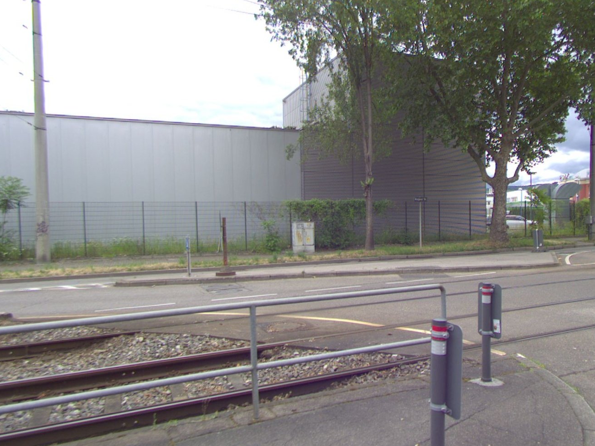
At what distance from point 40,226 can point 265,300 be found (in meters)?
15.2

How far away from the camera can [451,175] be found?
31.9 metres

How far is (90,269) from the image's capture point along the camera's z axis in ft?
57.7

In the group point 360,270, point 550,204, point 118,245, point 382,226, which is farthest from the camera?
point 550,204

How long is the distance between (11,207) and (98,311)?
15.1 m

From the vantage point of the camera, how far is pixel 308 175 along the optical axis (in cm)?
2819

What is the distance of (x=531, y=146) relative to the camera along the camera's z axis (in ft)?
101

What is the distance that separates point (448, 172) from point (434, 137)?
660cm

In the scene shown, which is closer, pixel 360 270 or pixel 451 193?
pixel 360 270

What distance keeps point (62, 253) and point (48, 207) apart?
3809 millimetres

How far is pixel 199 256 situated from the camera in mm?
22081

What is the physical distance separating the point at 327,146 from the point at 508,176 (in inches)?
411

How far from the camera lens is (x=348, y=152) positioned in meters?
25.6

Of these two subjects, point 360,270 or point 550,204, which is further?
point 550,204

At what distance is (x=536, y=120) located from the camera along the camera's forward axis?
2797cm

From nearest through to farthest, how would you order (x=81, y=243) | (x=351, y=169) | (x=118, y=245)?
1. (x=118, y=245)
2. (x=81, y=243)
3. (x=351, y=169)

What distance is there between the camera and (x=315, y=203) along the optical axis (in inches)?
978

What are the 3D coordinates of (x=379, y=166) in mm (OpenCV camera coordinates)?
(5483, -3586, 29918)

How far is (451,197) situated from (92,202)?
2302cm

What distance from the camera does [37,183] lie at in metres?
20.2

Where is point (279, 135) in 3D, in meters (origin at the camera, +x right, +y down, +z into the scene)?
(-1.10, -5.20, 28.04)

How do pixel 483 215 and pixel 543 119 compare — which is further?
pixel 483 215

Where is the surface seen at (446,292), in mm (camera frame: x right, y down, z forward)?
(3141, 1413, 9314)
